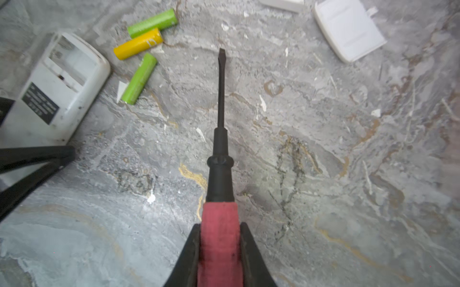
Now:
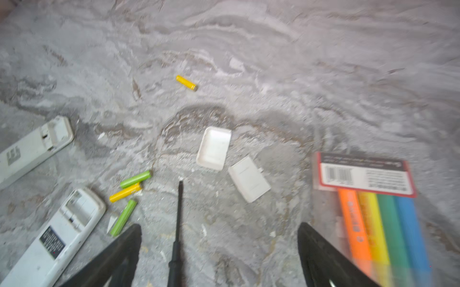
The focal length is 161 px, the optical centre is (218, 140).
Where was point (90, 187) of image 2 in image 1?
[83, 38]
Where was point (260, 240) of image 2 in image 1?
[354, 119]
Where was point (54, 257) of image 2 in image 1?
[48, 122]
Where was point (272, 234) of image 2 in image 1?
[376, 112]
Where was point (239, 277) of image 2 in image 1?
[314, 165]
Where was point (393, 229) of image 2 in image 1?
out of view
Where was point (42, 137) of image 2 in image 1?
out of view
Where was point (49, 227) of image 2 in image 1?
[32, 85]
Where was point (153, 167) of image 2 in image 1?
[178, 10]
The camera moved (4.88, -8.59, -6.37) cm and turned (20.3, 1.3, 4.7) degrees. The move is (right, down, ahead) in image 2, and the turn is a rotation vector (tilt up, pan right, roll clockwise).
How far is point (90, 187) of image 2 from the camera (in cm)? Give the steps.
Same point in image 1: (83, 38)
Lens distortion: small, but non-square pixels can throw off triangulation
Depth ~ 23.4 cm
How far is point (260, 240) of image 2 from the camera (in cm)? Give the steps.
Same point in image 1: (354, 119)
Lens distortion: small, but non-square pixels can throw off triangulation
Depth ~ 18.2 cm
